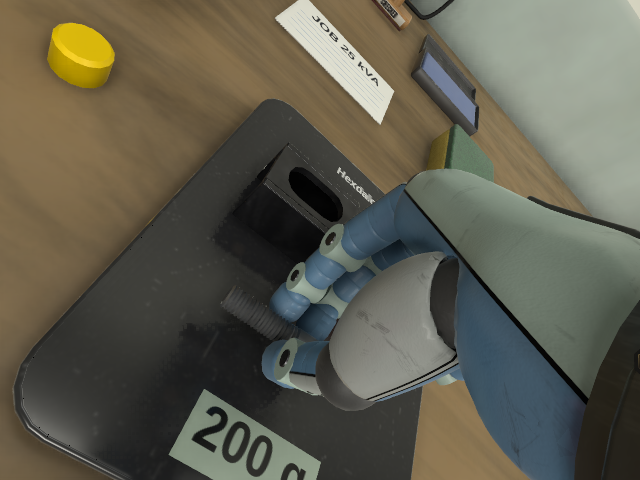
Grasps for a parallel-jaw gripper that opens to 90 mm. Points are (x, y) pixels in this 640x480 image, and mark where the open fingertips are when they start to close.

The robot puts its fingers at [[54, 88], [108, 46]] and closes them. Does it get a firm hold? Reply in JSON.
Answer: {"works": true}

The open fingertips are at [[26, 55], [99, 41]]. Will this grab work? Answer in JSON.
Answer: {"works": true}

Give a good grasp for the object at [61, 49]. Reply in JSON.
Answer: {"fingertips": [[20, 38], [132, 85]]}

